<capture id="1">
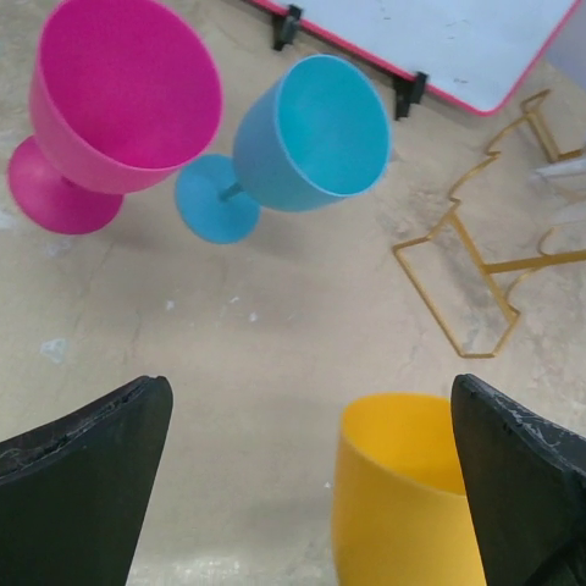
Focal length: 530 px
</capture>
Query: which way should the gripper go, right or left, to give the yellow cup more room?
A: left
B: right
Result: A: left
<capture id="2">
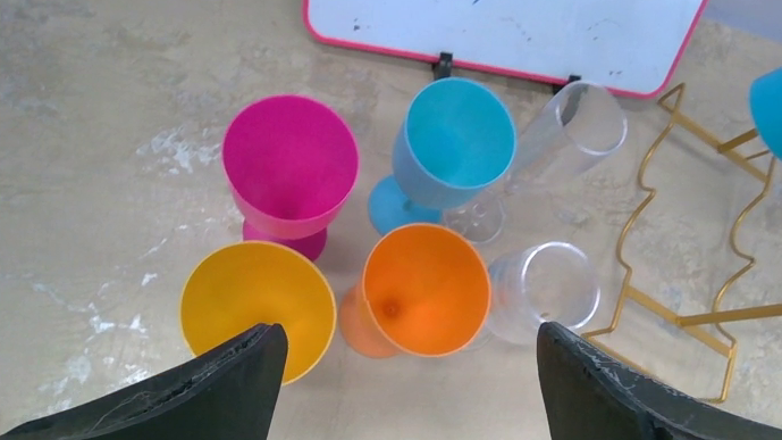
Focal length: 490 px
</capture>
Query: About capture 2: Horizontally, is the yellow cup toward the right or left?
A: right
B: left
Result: B: left
